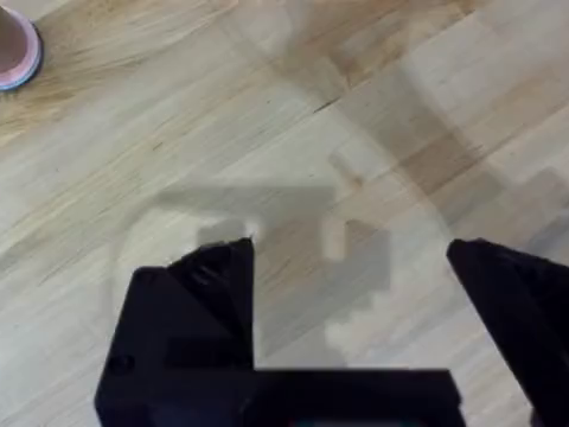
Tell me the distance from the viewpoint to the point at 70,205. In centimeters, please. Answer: Its depth is about 42 centimeters.
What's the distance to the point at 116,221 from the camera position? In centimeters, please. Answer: Estimated at 42 centimeters.
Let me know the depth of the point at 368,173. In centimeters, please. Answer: The camera is 45 centimeters from the point at 368,173.
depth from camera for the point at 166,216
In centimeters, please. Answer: 43 centimeters.
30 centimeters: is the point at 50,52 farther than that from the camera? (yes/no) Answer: Yes.
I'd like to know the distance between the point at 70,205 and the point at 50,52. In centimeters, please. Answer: I get 16 centimeters.
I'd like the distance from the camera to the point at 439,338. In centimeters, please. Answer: Roughly 45 centimeters.
